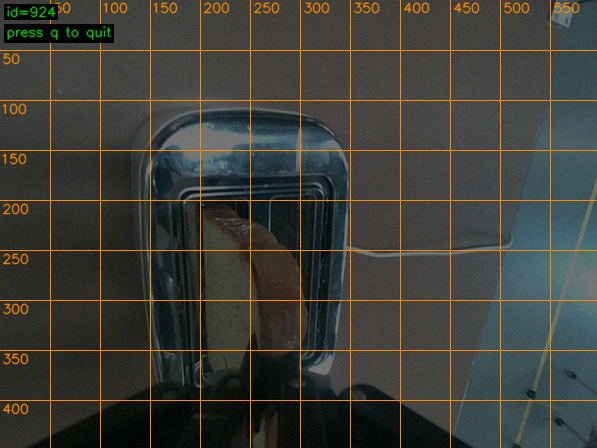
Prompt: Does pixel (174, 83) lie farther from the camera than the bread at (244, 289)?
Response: Yes

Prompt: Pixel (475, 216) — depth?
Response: 63.9 centimeters

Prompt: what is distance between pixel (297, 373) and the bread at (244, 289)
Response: 4.6 centimeters

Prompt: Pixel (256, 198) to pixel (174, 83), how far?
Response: 20.3 centimeters

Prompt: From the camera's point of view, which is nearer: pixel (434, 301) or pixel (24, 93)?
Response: Pixel (24, 93)

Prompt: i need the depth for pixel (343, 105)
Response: 46.6 centimeters

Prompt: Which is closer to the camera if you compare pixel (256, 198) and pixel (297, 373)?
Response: Pixel (297, 373)

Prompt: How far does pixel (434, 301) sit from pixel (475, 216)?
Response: 16.9 centimeters

